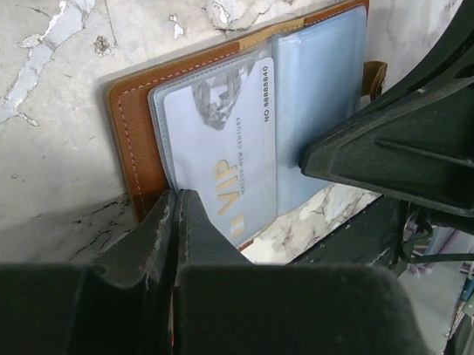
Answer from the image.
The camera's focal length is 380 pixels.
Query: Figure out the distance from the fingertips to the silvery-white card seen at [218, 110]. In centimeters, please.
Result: I estimate 3.7 cm.
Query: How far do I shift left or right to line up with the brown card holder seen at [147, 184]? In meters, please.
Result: 0.012 m to the left, roughly.
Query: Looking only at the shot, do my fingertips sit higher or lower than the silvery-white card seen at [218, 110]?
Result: The fingertips are lower in the shot.
